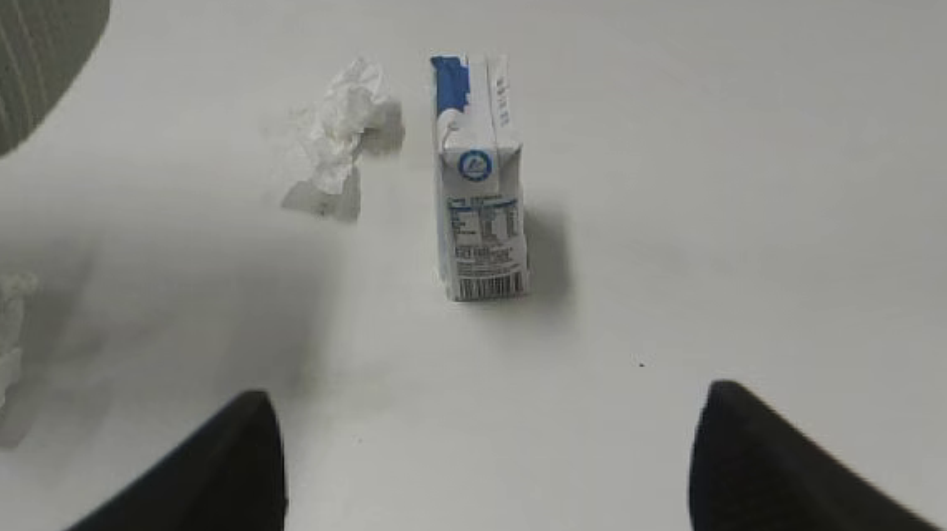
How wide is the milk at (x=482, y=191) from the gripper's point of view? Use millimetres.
33

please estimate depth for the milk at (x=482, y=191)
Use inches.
12.6

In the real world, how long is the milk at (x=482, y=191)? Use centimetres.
10.9

